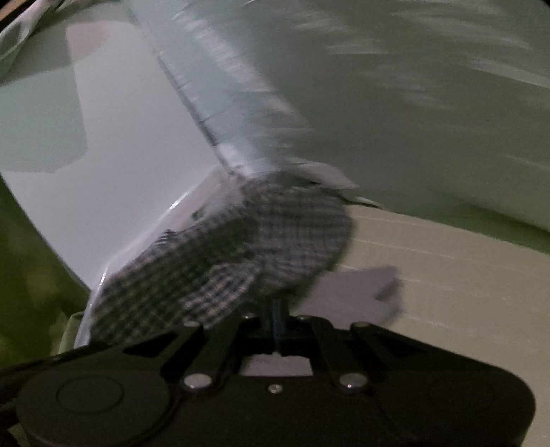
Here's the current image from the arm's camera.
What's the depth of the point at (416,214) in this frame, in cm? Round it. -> 34 centimetres.
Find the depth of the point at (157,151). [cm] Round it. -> 47 centimetres.
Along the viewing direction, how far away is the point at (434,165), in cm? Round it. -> 26 centimetres.
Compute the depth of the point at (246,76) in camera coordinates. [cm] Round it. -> 33 centimetres.
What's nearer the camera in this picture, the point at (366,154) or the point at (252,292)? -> The point at (252,292).
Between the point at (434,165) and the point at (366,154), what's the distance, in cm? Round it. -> 9 centimetres.
